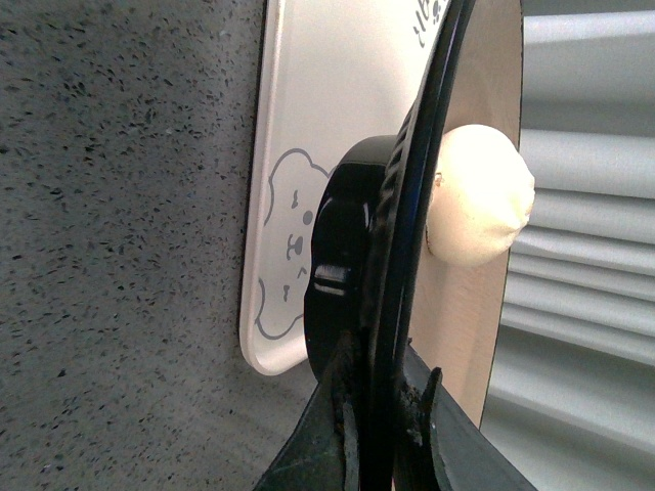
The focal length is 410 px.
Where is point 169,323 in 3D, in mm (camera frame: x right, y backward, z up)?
(-69, -176, -32)

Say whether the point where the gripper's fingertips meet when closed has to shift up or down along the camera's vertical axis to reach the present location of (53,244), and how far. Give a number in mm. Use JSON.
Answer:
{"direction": "up", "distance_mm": 24}

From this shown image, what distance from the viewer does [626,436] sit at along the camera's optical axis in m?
0.384

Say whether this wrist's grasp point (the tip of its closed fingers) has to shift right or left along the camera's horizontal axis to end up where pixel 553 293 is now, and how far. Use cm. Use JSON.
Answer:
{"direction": "right", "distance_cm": 21.9}

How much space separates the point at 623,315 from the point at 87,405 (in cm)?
42.7

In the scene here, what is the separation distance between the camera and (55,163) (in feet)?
0.407

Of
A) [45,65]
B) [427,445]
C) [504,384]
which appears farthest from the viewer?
[504,384]

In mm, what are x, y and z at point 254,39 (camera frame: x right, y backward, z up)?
(-34, -187, 98)

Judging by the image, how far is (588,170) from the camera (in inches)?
14.88

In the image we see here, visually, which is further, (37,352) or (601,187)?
(601,187)

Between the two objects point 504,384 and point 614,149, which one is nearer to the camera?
point 614,149

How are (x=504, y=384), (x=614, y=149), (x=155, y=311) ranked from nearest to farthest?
(x=155, y=311)
(x=614, y=149)
(x=504, y=384)

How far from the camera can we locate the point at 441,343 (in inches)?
8.22

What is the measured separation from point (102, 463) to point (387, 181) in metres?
0.159

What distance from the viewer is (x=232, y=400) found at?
226 mm

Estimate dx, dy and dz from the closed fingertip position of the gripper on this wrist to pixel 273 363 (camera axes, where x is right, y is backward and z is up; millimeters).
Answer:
(-39, -135, -43)

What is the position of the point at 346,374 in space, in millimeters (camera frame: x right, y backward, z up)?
(4, -79, -24)

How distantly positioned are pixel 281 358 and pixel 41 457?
0.126 m

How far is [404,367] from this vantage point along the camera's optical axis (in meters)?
0.082

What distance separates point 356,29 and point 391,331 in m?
0.245

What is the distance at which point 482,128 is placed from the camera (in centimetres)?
15.8

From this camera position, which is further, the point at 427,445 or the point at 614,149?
the point at 614,149

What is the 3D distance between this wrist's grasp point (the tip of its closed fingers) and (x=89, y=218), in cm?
10.1

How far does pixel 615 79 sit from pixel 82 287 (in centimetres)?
45.8

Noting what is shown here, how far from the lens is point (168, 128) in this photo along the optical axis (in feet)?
0.515

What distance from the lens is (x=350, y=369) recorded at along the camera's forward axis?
81 mm

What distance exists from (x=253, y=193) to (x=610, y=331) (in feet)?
1.219
